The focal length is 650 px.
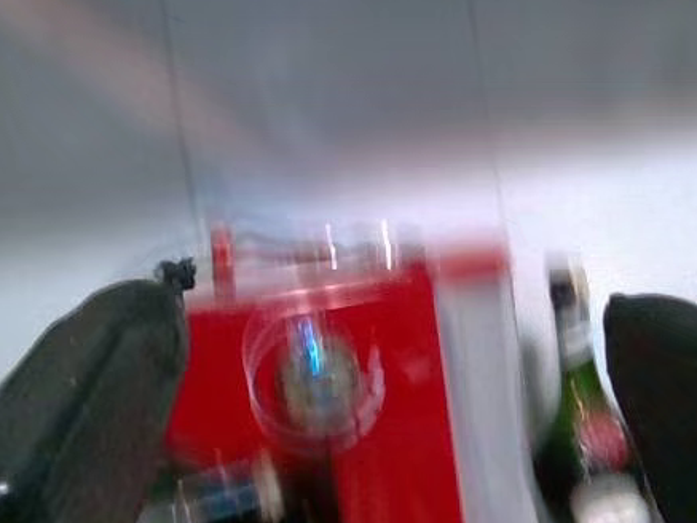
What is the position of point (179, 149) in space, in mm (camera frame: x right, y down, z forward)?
(-147, -98, 562)

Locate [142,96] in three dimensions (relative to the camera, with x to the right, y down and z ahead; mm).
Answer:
(-178, -143, 556)

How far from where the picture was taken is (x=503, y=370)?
42.7 centimetres

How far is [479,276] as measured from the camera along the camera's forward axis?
40.5cm

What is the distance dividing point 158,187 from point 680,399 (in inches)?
20.71

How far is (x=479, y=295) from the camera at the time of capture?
407mm

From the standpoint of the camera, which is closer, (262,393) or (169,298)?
(169,298)

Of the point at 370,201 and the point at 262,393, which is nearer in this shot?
the point at 262,393

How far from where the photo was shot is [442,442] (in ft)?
1.236

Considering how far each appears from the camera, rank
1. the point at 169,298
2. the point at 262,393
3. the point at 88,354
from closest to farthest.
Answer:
the point at 88,354, the point at 169,298, the point at 262,393

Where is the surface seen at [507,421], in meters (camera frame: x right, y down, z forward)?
(0.103, 0.104, 0.424)

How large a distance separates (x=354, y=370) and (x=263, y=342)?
5.3cm

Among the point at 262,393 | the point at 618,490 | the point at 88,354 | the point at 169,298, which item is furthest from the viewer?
the point at 618,490

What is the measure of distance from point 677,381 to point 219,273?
38.9cm

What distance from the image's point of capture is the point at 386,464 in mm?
373

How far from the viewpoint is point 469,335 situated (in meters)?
0.400

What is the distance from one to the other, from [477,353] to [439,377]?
43 mm

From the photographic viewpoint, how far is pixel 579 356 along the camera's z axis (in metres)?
0.538

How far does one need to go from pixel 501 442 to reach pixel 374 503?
3.74 inches

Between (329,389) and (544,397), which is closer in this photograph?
(329,389)

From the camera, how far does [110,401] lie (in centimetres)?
7.1

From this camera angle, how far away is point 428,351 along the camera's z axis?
0.374m

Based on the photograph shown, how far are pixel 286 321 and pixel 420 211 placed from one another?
0.274 m
